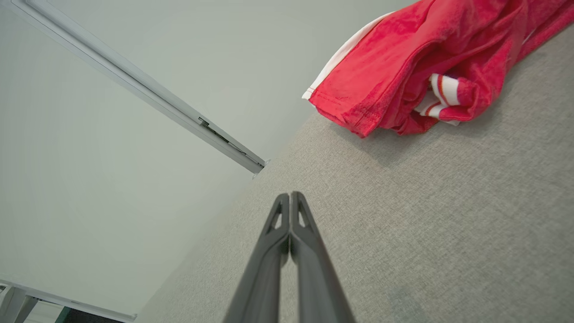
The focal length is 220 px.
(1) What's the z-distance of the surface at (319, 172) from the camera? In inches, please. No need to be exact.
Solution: approximately 11 in
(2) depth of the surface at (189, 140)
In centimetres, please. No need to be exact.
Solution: approximately 74 cm
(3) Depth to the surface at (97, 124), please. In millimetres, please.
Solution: approximately 674 mm
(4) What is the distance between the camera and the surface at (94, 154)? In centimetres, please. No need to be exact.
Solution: approximately 71 cm
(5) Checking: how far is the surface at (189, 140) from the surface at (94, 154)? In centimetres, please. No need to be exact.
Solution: approximately 31 cm
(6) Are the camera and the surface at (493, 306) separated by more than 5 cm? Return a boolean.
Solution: true
